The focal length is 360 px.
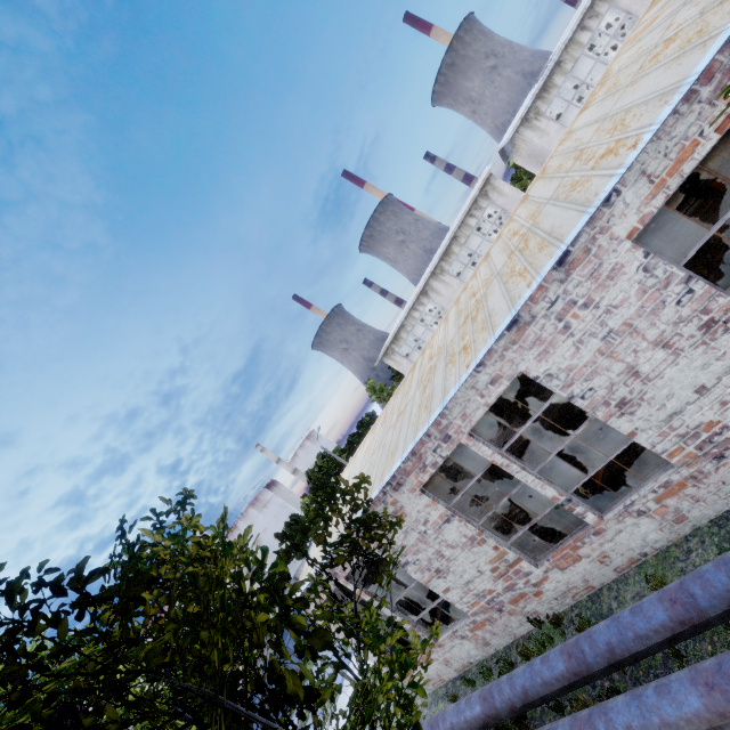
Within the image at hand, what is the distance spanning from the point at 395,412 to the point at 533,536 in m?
5.51

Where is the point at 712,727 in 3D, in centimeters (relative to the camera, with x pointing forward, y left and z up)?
(411, -391, -408)

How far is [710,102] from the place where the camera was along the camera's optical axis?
15.1ft

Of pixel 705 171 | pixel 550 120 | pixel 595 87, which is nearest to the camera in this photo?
pixel 595 87

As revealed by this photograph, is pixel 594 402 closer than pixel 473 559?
Yes

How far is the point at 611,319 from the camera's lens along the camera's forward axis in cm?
588

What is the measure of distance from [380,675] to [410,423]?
557cm

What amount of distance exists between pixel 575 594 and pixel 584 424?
4.29m

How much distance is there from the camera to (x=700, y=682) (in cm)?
423

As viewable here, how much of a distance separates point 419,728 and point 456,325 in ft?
27.0

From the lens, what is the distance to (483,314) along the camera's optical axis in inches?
316

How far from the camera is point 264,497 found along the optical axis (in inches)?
3088

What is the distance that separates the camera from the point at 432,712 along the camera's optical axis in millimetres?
10141

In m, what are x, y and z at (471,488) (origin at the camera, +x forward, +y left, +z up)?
(17.62, -5.15, -5.98)

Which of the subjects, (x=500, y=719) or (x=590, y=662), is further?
(x=500, y=719)

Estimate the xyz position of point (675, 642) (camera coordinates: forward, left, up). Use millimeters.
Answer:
(5066, -4314, -3855)

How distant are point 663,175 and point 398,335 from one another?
26220mm

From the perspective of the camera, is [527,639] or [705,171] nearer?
[527,639]

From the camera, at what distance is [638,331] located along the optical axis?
229 inches

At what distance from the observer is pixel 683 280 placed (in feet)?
17.6

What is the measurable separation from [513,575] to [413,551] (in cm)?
237

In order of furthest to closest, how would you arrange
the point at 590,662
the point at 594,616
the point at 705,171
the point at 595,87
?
the point at 705,171
the point at 595,87
the point at 594,616
the point at 590,662

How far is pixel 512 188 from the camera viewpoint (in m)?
24.5
